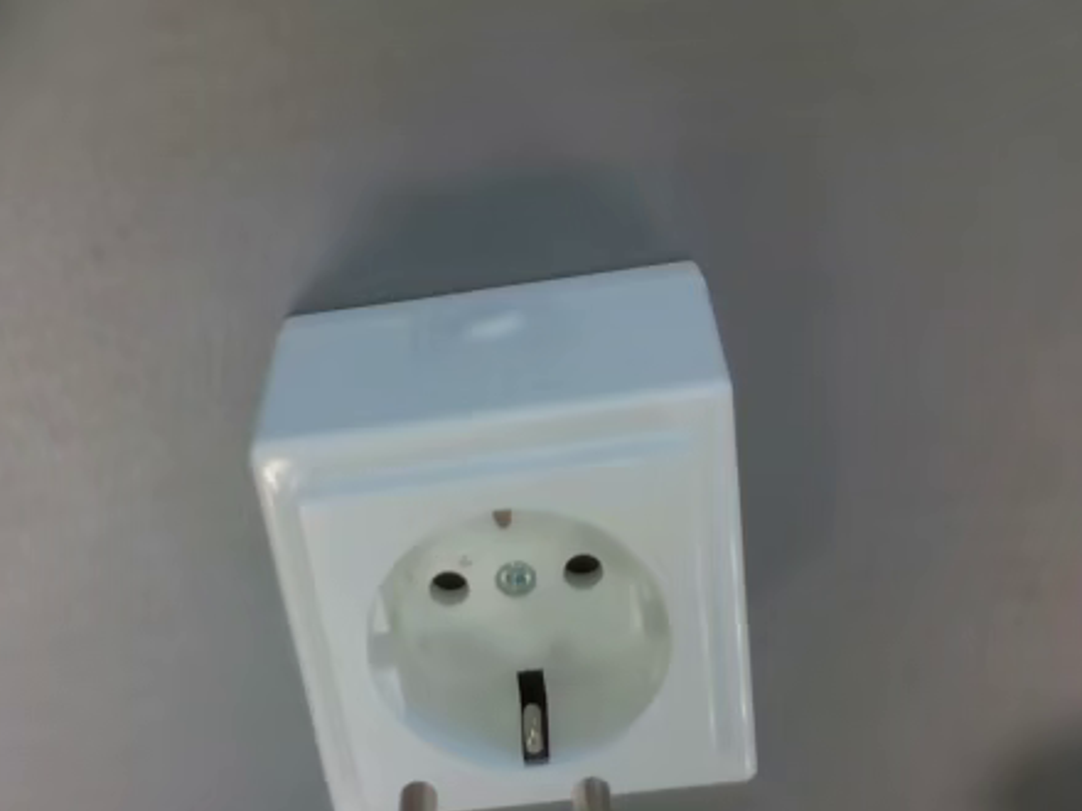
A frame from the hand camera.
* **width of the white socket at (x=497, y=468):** 6 centimetres
